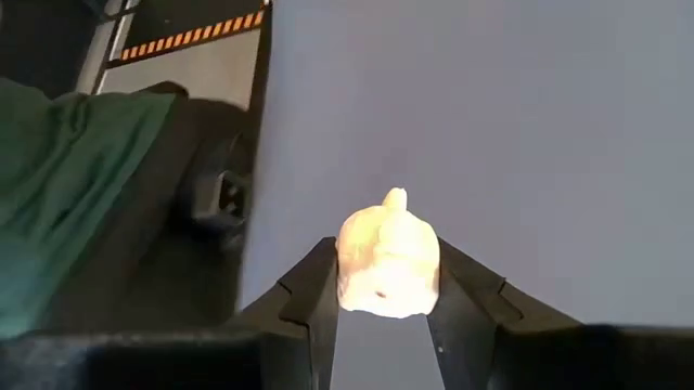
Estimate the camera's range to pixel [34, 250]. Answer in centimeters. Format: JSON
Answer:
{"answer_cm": 47}
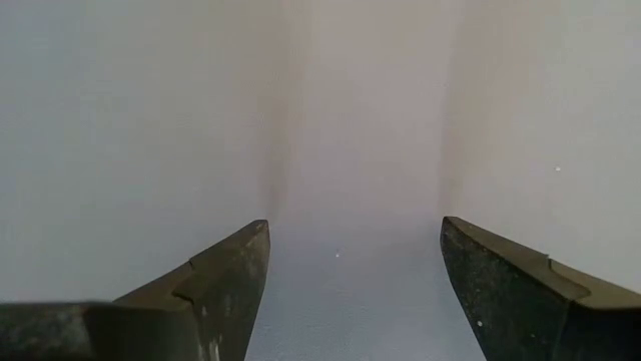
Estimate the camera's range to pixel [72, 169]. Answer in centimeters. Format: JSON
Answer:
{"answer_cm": 13}
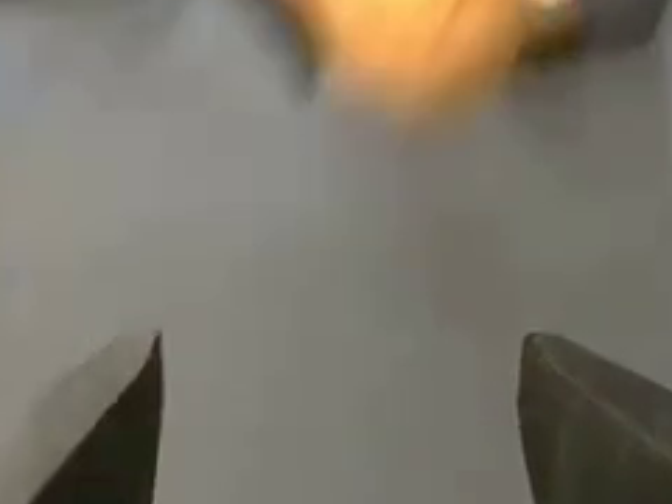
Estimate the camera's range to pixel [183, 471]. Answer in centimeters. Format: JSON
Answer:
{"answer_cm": 39}
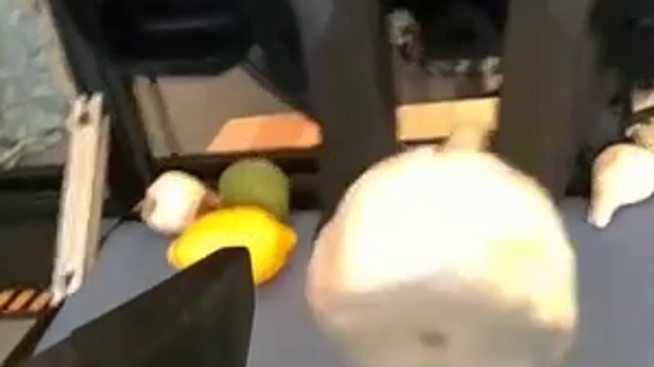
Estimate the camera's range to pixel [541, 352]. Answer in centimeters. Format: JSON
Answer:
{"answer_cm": 8}
